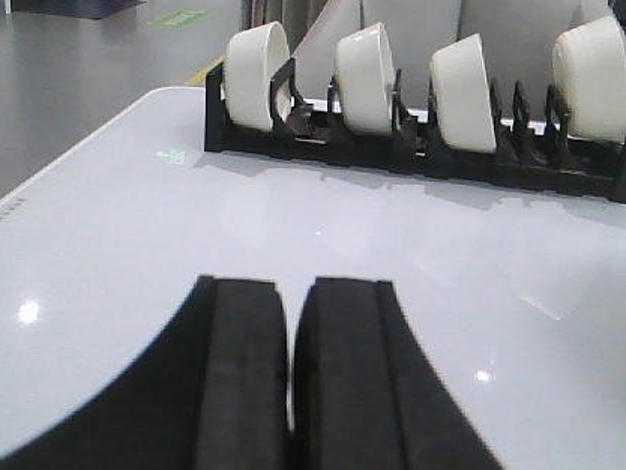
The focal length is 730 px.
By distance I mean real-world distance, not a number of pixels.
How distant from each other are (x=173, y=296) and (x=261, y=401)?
1.349ft

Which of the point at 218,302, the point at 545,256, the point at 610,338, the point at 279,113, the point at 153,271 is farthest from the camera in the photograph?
the point at 279,113

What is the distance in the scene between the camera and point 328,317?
0.343 ft

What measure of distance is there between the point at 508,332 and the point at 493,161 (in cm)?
24.6

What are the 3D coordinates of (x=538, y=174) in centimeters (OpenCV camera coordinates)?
(20.6, -5.5, 67.9)

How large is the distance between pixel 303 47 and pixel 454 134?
0.337 meters

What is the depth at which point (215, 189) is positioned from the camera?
646mm

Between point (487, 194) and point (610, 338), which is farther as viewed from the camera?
point (487, 194)

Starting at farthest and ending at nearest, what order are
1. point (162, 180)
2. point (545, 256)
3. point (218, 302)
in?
point (162, 180)
point (545, 256)
point (218, 302)

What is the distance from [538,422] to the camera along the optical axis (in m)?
0.406

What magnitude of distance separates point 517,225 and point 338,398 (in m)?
0.559

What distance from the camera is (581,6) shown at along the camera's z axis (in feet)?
3.159

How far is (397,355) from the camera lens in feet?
0.319

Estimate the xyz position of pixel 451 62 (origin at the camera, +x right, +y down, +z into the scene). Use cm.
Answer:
(12.7, -15.9, 67.1)

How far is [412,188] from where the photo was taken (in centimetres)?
67.6

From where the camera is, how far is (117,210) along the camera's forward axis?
0.594 metres

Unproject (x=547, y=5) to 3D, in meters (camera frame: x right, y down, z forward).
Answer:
(0.313, -0.307, 0.973)

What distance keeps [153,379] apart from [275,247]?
472 mm

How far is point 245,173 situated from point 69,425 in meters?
0.610

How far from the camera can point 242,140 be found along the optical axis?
0.717 meters

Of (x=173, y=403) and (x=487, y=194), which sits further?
(x=487, y=194)

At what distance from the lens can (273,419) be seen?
3.31 inches

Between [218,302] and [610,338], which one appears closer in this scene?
[218,302]
